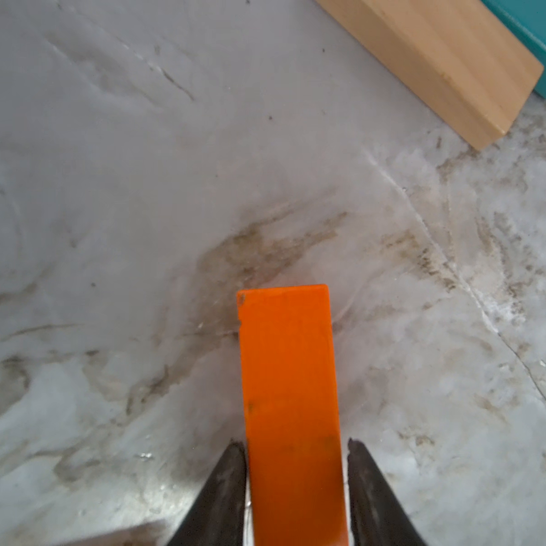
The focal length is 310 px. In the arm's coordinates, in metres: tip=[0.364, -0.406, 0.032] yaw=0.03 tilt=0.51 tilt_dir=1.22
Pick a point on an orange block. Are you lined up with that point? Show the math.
Orange block: pixel (290, 459)
Where the gripper would land: (298, 457)
Gap right in the image ≈ -0.005 m
Gap up in the image ≈ 0.005 m
Image right, in the arm's axes = (cos(yaw), sin(yaw)) = (cos(0.03), sin(0.03)) = (1.000, 0.030)
Image up, in the arm's axes = (-sin(yaw), cos(yaw)) = (-0.030, 1.000)
Move = gap right * image right + gap up * image up = -0.005 * (1.000, 0.030) + 0.005 * (-0.030, 1.000) = (-0.005, 0.005) m
Target = tip + move = (0.364, -0.406) + (-0.005, 0.005) = (0.359, -0.401) m
Distance to move = sqrt((-0.005)^2 + 0.005^2) = 0.007 m
Lined up (within 0.02 m)? 0.007 < 0.02, so yes
